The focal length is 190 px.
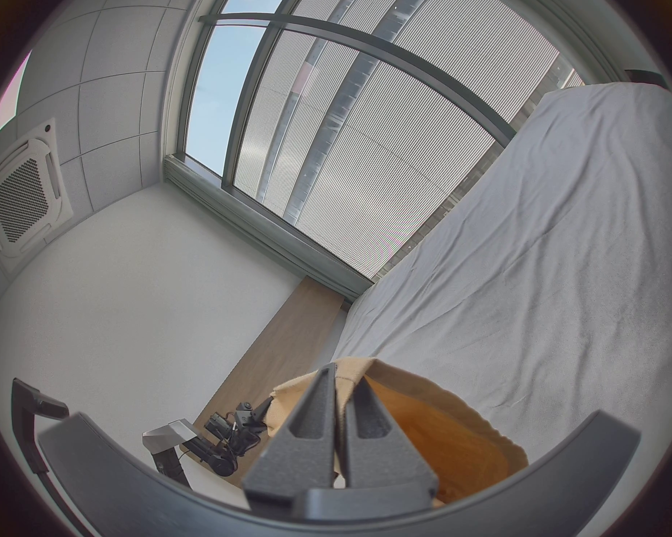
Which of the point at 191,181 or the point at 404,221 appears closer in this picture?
the point at 404,221

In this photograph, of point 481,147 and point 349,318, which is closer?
point 481,147

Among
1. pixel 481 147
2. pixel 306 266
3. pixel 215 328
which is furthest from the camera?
pixel 306 266

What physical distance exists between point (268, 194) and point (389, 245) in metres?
1.11

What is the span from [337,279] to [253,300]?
0.68 metres

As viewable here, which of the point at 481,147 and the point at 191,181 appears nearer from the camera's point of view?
the point at 481,147

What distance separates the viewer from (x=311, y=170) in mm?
1269

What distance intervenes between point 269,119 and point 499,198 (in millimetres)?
1532

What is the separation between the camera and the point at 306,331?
1.30 metres

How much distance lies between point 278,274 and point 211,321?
686mm

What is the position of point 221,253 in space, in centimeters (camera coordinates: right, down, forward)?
(-98.5, -13.2, 146.9)

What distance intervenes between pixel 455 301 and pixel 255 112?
1777 mm

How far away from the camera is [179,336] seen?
3.040 ft

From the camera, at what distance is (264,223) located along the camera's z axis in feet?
4.82

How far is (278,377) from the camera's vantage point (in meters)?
1.01

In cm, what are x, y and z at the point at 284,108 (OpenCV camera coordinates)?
(-36.9, -114.1, 106.7)

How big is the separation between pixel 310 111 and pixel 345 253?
3.578 feet

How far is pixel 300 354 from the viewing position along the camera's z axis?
117.2cm

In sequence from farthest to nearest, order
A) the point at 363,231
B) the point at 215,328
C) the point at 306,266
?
the point at 306,266, the point at 363,231, the point at 215,328

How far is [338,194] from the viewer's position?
1.30 meters

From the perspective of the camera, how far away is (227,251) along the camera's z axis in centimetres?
150.7

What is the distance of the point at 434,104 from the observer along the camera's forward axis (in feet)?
2.55

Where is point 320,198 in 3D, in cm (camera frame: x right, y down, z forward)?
(-11.6, -52.8, 137.2)
